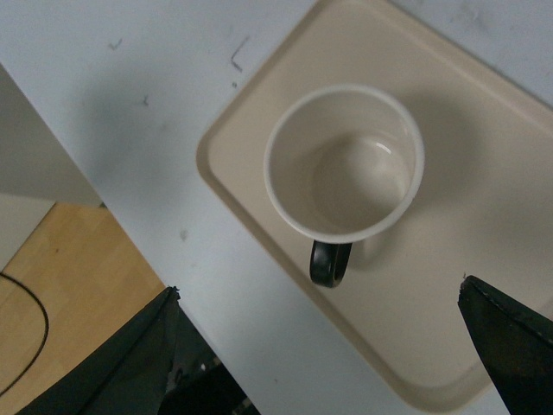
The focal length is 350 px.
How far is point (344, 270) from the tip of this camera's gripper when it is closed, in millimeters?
171

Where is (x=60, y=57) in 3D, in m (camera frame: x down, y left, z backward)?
(-0.193, 0.270, -0.426)

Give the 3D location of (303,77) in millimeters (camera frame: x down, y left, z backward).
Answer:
(-123, -25, -315)

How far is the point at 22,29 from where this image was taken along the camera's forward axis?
0.458 metres

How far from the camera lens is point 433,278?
26.1 centimetres

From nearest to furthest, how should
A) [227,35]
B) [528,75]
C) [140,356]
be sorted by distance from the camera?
[140,356]
[528,75]
[227,35]

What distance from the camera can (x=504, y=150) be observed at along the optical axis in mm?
254

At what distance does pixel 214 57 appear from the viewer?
0.348 m

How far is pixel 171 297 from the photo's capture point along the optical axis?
0.098m

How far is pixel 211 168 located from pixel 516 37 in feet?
0.901

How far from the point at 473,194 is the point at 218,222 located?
0.712 feet

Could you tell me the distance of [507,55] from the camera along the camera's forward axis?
0.863 ft

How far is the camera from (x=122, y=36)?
0.395m

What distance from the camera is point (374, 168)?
0.284 meters

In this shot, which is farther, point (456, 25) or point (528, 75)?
point (456, 25)

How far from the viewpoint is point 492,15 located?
27.1 cm

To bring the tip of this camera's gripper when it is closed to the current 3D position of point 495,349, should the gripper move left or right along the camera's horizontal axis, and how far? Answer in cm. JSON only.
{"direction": "right", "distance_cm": 4.6}

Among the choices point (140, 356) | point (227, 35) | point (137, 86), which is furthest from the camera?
point (137, 86)

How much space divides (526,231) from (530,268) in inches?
1.04

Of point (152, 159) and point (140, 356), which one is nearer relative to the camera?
point (140, 356)

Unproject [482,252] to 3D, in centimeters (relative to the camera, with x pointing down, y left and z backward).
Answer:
(3.0, -15.2, -25.2)

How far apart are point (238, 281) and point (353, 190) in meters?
0.132

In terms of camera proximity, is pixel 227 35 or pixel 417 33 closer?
pixel 417 33

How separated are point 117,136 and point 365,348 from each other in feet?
1.089

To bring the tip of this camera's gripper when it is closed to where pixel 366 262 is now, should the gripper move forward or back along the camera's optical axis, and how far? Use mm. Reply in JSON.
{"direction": "forward", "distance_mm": 178}

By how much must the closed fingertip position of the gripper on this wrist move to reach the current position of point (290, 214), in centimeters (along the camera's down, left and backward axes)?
(-2.0, -0.1, -11.5)

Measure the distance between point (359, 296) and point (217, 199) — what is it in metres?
0.156
